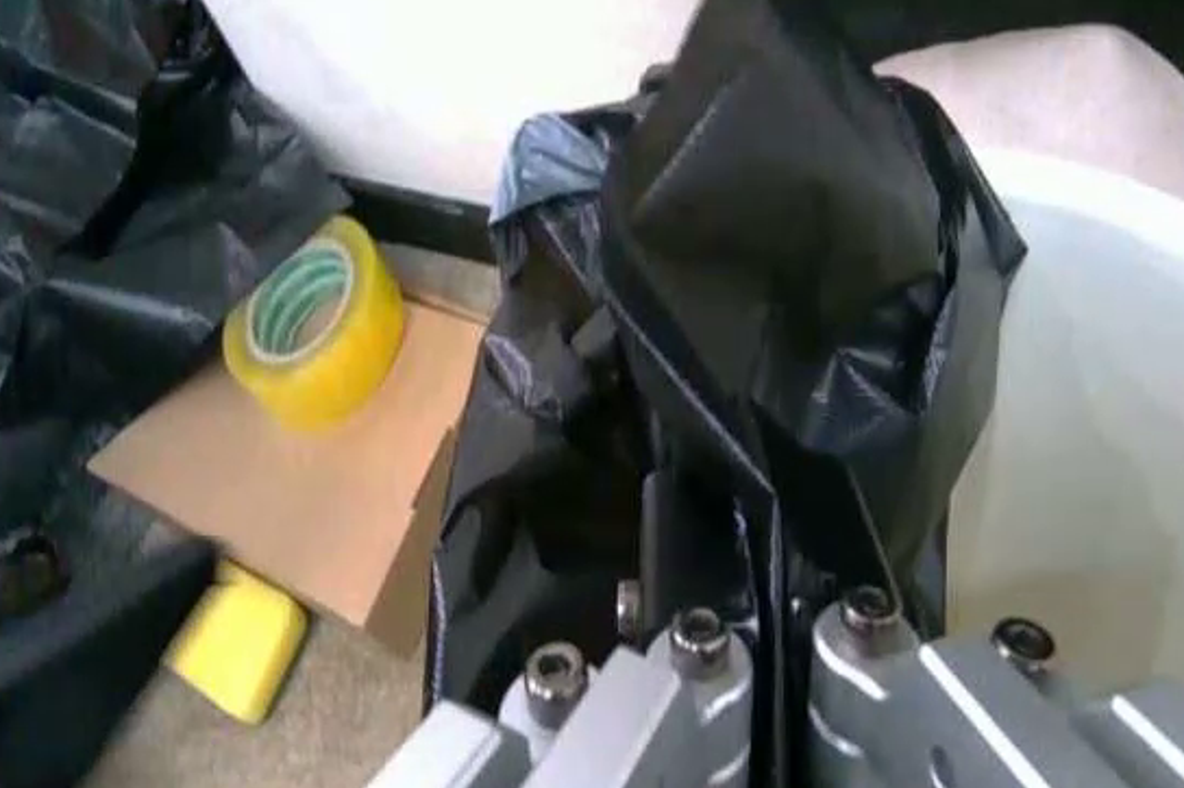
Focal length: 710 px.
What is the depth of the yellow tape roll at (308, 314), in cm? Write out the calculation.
True size ≈ 11.5 cm
Endpoints: (270, 274), (377, 386)
Size in the image = sqrt((377 - 270)^2 + (386 - 274)^2) = 155 px
Depth = focal length * true size / size in the image = 710 * 11.5 / 155 = 52.7 cm
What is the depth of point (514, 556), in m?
0.182
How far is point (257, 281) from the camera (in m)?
0.535
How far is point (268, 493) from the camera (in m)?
0.503
